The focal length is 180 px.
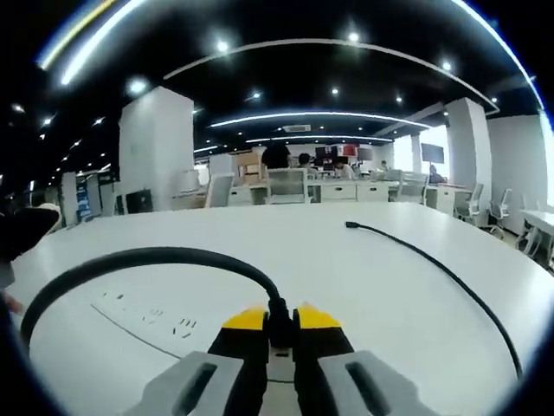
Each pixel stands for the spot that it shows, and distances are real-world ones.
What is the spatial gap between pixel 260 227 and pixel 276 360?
33.7cm

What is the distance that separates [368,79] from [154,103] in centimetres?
390.1

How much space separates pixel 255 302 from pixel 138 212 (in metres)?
2.57

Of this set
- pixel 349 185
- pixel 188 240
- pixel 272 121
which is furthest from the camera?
pixel 272 121

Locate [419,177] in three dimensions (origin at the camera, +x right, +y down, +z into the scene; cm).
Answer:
(169.7, -50.8, 171.0)

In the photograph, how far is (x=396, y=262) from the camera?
213 mm

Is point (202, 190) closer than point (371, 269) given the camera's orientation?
No

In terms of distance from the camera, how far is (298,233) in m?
0.37

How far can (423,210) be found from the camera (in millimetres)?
493

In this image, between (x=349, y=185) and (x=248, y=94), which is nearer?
(x=349, y=185)

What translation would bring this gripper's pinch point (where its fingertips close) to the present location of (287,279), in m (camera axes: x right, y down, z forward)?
(-0.002, 0.016, 0.080)

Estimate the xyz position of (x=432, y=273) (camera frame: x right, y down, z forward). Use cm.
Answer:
(19.6, 7.0, 16.7)

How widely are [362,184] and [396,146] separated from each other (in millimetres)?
5169

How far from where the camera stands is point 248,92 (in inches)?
131.55

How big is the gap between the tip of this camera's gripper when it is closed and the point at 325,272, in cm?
9.8

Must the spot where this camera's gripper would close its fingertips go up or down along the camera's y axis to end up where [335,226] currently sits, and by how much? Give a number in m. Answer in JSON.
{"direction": "up", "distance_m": 0.038}

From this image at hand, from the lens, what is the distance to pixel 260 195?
2.22m

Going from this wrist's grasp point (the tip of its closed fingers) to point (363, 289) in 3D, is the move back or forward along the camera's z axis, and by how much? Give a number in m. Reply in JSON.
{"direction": "forward", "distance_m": 0.044}

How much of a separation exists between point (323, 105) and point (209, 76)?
3.03 metres

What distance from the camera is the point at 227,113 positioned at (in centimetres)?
428.4

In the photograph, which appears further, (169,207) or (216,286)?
(169,207)

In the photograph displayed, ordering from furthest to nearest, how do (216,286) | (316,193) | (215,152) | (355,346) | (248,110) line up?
(215,152), (248,110), (316,193), (216,286), (355,346)

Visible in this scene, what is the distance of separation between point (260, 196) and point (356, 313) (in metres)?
2.14

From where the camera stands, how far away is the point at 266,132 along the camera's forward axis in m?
5.39

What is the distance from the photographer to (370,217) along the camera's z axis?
17.49 inches

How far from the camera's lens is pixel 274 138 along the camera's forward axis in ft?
18.25

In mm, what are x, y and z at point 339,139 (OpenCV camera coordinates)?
(2014, -2686, 5512)
